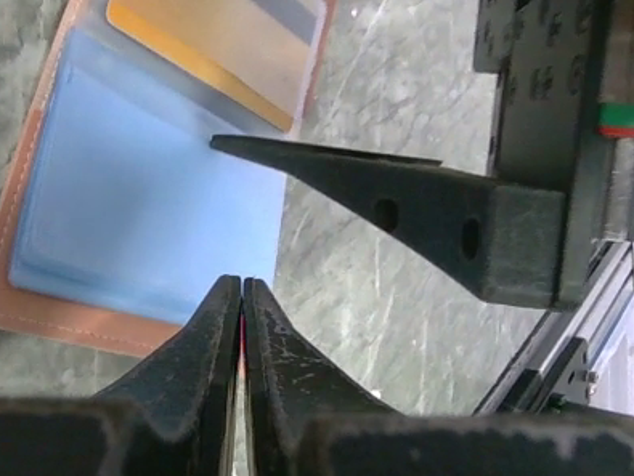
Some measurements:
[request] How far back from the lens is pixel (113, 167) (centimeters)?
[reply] Roughly 17.7 centimeters from the viewpoint.
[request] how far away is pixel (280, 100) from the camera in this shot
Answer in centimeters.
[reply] The depth is 23.2 centimeters.
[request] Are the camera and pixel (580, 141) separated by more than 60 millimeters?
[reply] yes
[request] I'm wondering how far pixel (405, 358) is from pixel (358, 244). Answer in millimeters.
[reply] ~77 millimeters
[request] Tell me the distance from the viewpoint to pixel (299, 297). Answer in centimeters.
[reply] 26.1 centimeters, roughly.
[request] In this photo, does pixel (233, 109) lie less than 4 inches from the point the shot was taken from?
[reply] no
